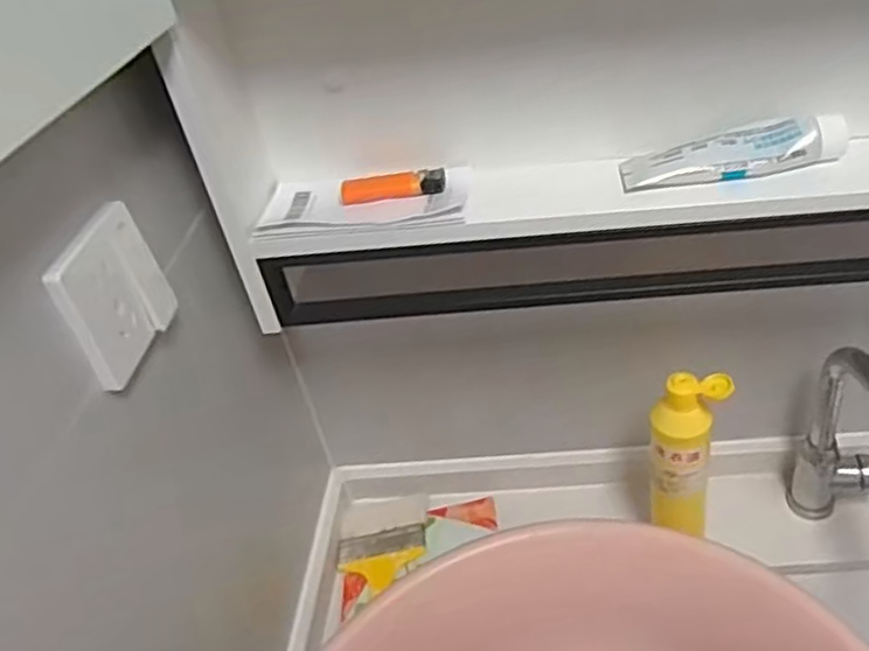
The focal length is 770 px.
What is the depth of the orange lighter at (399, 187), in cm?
60.6
